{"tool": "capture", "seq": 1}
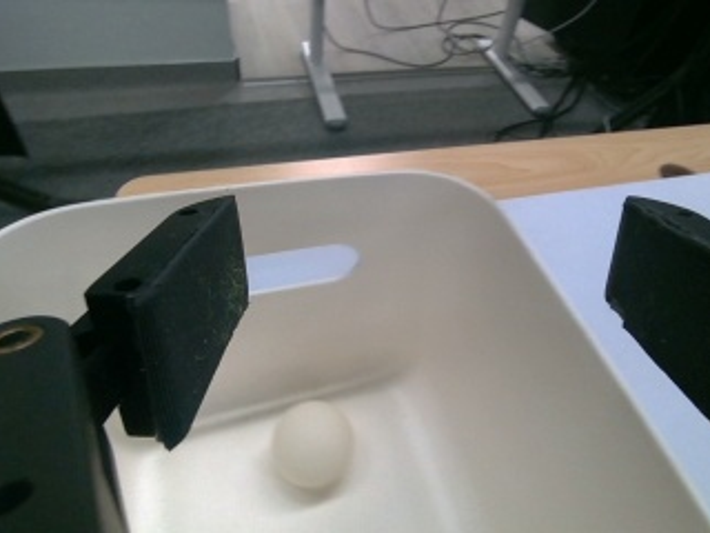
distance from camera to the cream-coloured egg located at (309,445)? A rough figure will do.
10 inches.
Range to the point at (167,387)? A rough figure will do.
3 inches.
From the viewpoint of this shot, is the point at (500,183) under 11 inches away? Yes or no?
No.
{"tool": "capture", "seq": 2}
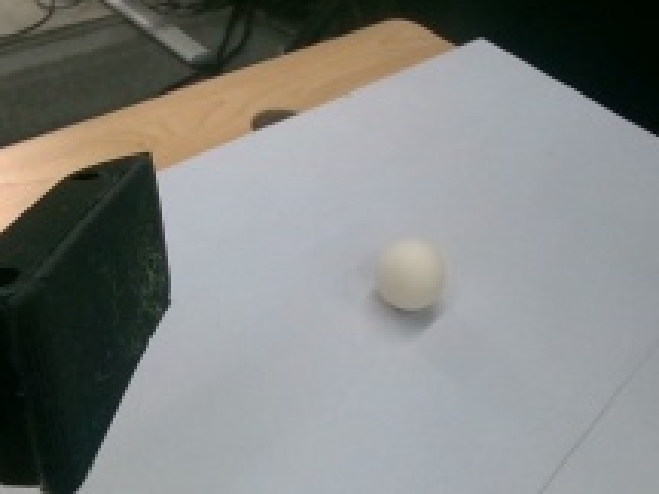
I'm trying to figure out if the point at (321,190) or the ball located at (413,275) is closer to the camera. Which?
The ball located at (413,275).
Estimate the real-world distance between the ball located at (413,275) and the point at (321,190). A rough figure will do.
5 inches.
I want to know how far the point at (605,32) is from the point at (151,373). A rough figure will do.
45 inches.
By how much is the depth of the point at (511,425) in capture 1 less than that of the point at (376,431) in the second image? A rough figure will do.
5 inches.
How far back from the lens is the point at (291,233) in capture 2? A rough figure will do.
16 inches.
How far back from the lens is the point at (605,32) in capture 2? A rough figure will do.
47 inches.
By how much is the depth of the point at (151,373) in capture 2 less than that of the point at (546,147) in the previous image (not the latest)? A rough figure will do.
7 inches.
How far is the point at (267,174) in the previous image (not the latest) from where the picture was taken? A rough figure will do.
17 inches.
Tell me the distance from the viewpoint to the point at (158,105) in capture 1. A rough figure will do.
63 inches.
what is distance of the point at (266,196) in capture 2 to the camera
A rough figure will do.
17 inches.
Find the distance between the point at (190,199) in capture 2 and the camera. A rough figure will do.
17 inches.
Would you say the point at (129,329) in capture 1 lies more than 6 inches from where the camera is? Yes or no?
No.
